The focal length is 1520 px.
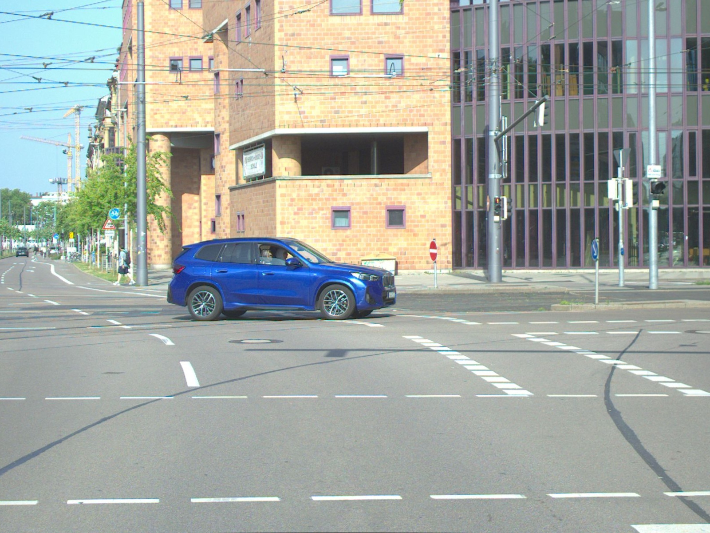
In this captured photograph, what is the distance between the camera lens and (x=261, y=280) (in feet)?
96.8

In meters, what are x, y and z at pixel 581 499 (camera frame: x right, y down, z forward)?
(1.35, 1.38, 9.08)

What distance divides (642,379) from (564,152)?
48.3 m

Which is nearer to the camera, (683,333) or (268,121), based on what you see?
(683,333)

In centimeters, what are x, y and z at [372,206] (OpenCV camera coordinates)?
(77, -263, 6706)

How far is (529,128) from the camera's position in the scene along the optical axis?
6567cm

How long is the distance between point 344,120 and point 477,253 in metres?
8.28

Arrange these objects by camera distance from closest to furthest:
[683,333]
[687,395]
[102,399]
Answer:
[102,399] → [687,395] → [683,333]

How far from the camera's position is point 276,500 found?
352 inches

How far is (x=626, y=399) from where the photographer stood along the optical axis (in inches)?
597

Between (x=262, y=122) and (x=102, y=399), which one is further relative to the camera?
(x=262, y=122)

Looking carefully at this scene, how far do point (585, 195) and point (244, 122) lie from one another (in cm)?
2127

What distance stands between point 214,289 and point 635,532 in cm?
2219

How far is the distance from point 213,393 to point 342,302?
13.8 metres

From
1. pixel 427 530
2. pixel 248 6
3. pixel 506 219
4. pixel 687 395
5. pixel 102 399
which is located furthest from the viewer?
pixel 248 6

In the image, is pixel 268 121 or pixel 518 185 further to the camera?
pixel 268 121

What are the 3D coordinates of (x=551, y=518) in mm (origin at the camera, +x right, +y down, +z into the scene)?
(1101, 1396, 8520)

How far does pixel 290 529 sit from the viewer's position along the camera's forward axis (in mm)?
8100

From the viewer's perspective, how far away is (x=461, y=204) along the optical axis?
66.9 meters

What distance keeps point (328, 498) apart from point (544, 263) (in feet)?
188

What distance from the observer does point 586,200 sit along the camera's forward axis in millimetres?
68045

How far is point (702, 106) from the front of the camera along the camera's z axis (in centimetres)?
6331

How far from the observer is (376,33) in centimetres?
6692
